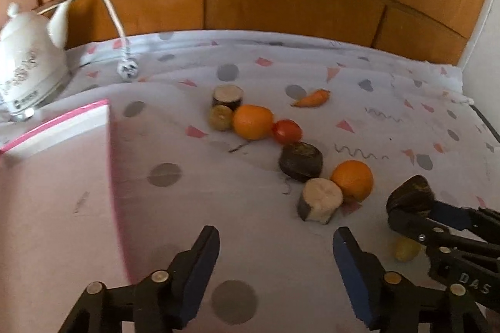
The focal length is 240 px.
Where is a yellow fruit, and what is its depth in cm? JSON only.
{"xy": [353, 176], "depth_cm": 19.2}
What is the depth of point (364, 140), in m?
0.280
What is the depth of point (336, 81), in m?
0.354
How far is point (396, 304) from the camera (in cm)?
5.9
